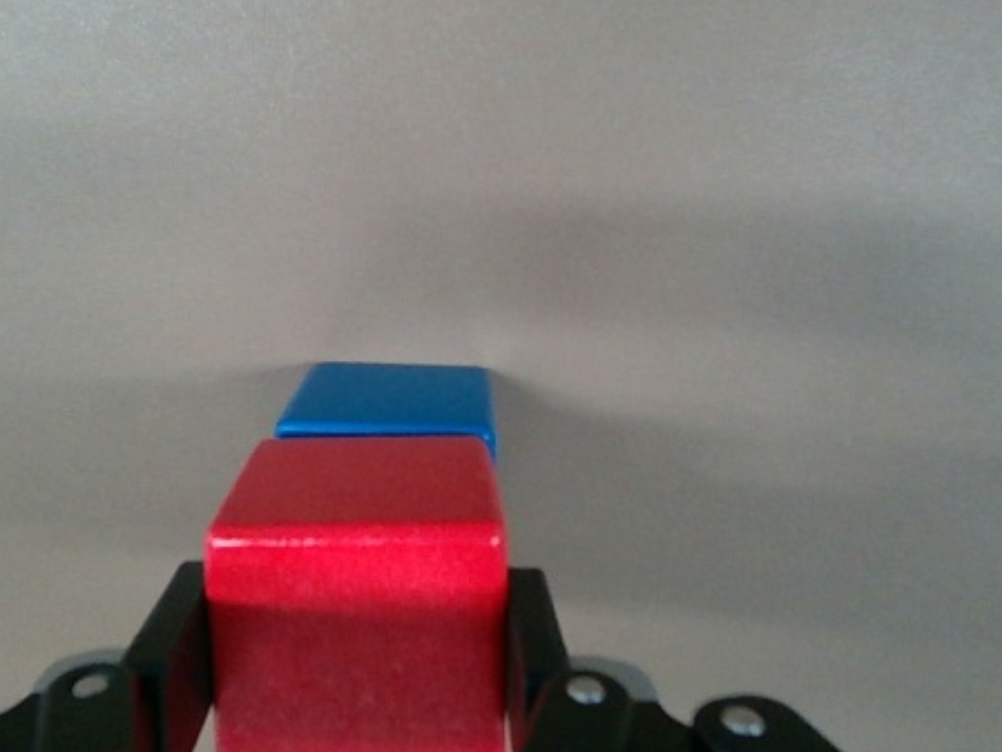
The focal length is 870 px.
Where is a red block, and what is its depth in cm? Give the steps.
Pixel: (358, 619)
Opposite edges: (210, 618), (503, 618)
Apparent size = 503 − 210 = 293 px
Physical size ≈ 4.8 cm
Distance = focal length × physical size ÷ apparent size = 870 × 4.8 ÷ 293 = 14.3 cm
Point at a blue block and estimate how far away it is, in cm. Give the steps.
Pixel: (391, 405)
Opposite edges: (294, 393), (494, 414)
Apparent size = √((494 − 294)² + (414 − 393)²) = 201 px
Physical size ≈ 4.9 cm
Distance = focal length × physical size ÷ apparent size = 870 × 4.9 ÷ 201 = 21.2 cm
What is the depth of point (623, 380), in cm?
23.1
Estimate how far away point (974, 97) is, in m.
0.214
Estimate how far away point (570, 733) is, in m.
0.106
